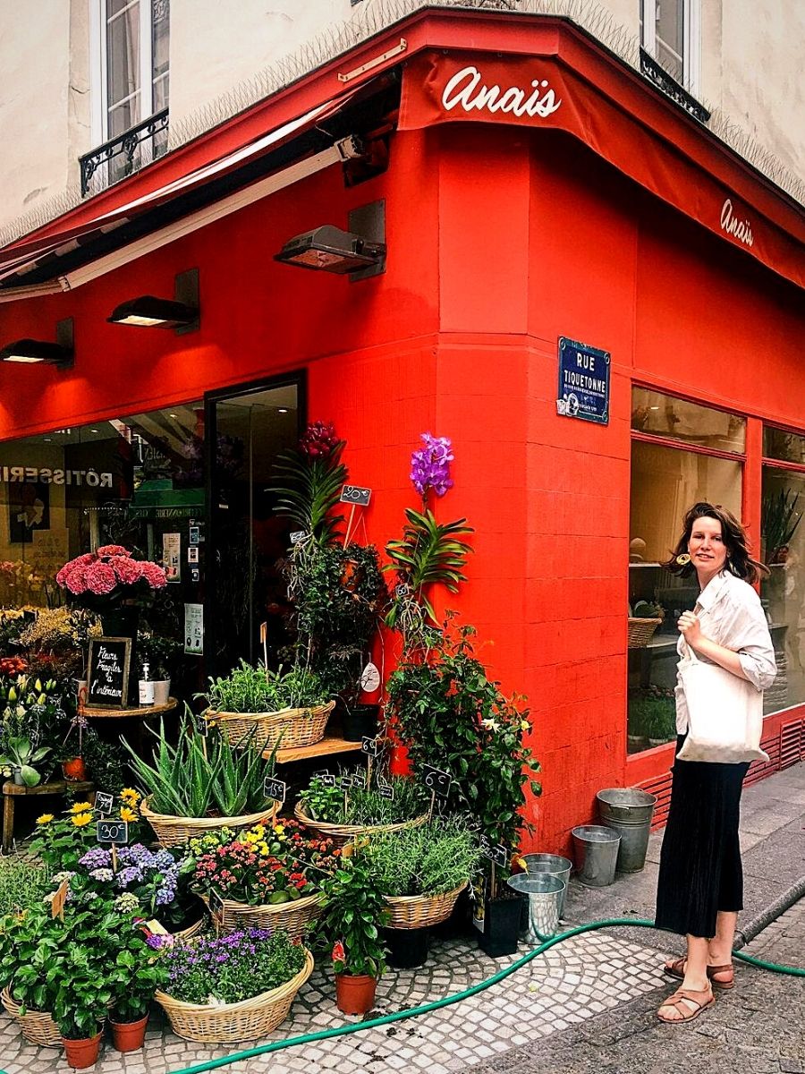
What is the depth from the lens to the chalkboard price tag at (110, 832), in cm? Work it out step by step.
Edge pixels: (96, 832), (128, 832)
Physical size parallel to the image plane ≈ 14.7 cm
Size in the image = 128 − 96 = 32 px
Focal length ≈ 930 px
Depth = focal length × physical size ÷ size in the image = 930 × 14.7 ÷ 32 = 427.2 cm
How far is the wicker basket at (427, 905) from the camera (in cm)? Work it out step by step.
Edge pixels: (385, 899), (467, 884)
Physical size parallel to the image plane ≈ 40.2 cm
Size in the image = √((467 − 385)² + (899 − 884)²) = 83 px
Depth = focal length × physical size ÷ size in the image = 930 × 40.2 ÷ 83 = 450.4 cm
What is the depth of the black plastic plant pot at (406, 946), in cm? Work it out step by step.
Edge pixels: (385, 946), (429, 946)
Physical size parallel to the image plane ≈ 21.4 cm
Size in the image = 429 − 385 = 44 px
Depth = focal length × physical size ÷ size in the image = 930 × 21.4 ÷ 44 = 452.3 cm
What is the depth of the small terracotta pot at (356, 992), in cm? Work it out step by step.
Edge pixels: (355, 975), (355, 1016)
Physical size parallel to the image plane ≈ 18.2 cm
Size in the image = 1016 − 975 = 41 px
Depth = focal length × physical size ÷ size in the image = 930 × 18.2 ÷ 41 = 412.8 cm
